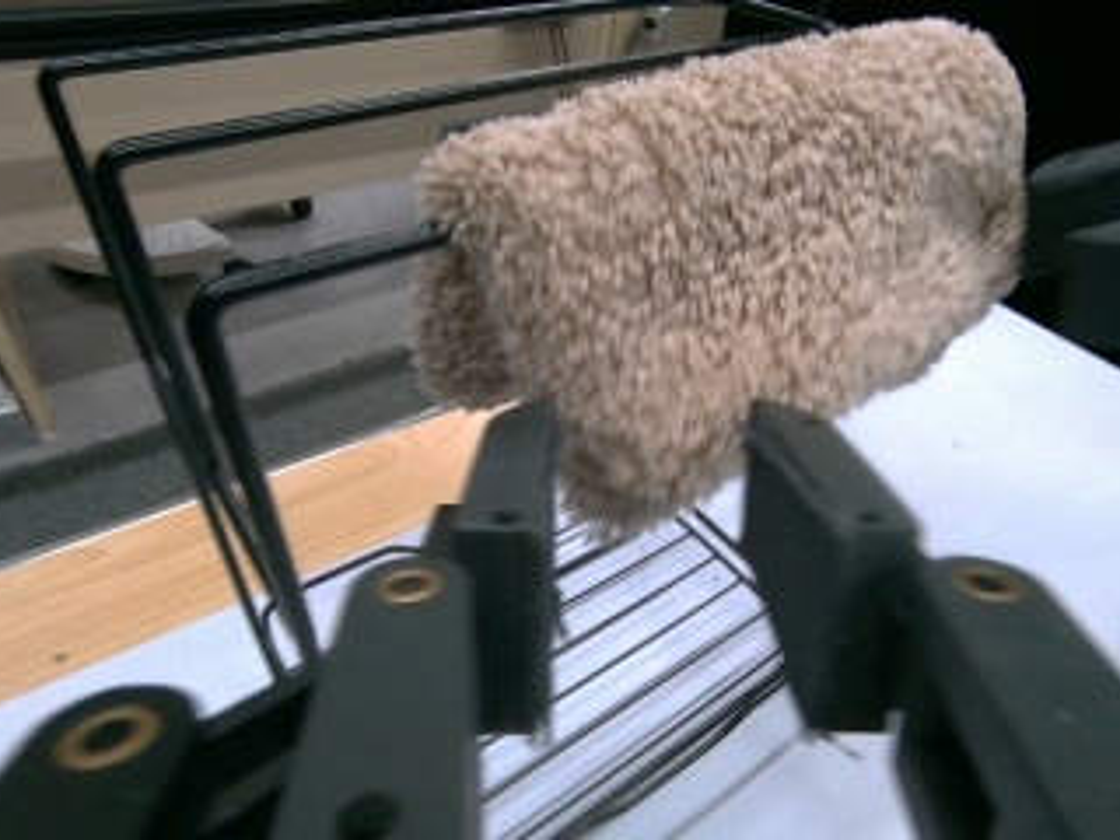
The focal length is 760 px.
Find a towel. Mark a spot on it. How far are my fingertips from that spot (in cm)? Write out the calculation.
Where the fingertips would meet: pixel (639, 470), depth ≈ 11.4 cm
Towel: pixel (726, 264), depth ≈ 13.6 cm
Ahead = object depth − fingertip depth = 13.6 − 11.4 = 2.2 cm
Right of the fingertips ≈ 1.7 cm
Down from the fingertips ≈ -3.5 cm
Straight-line distance = √(ahead² + right² + down²) = √(2.2² + 1.7² + (-3.5)²) = 4.5 cm
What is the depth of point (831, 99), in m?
0.14
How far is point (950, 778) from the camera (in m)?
0.07
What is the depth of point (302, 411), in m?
1.37
